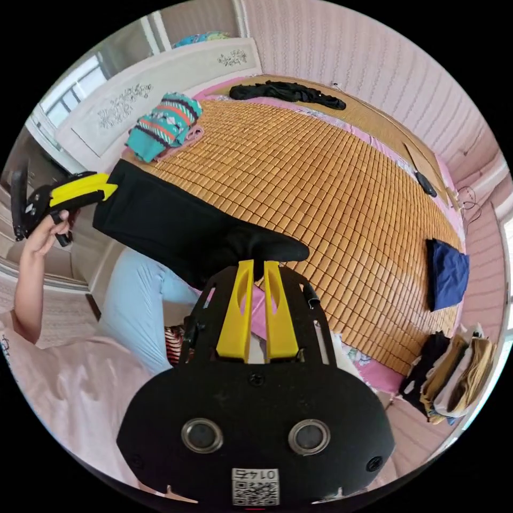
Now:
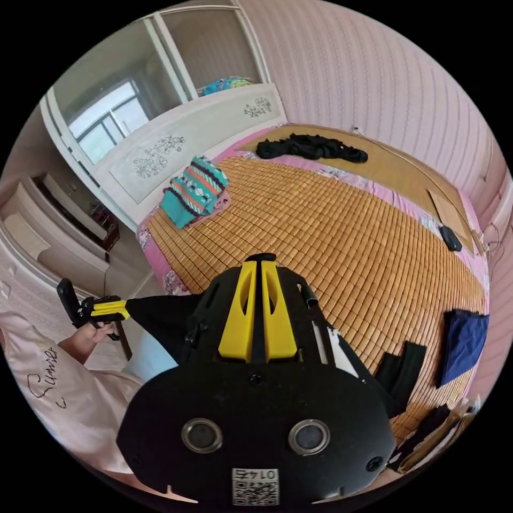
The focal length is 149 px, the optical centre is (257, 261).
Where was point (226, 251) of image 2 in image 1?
[202, 174]
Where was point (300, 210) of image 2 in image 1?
[279, 137]
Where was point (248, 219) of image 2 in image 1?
[224, 145]
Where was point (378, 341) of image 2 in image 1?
[371, 254]
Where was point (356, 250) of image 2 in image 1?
[338, 172]
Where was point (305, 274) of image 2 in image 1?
[289, 188]
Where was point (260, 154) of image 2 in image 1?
[234, 96]
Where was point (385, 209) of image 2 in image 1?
[363, 146]
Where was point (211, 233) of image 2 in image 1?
[183, 162]
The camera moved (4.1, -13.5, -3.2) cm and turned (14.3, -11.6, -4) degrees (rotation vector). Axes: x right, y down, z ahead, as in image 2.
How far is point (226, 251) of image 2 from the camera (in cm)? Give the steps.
In image 1: (202, 174)
Lens distortion: too large to triangulate
Estimated depth ≈ 52.5 cm
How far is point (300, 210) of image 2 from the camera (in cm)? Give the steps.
In image 1: (279, 137)
Lens distortion: too large to triangulate
Estimated depth ≈ 54.5 cm
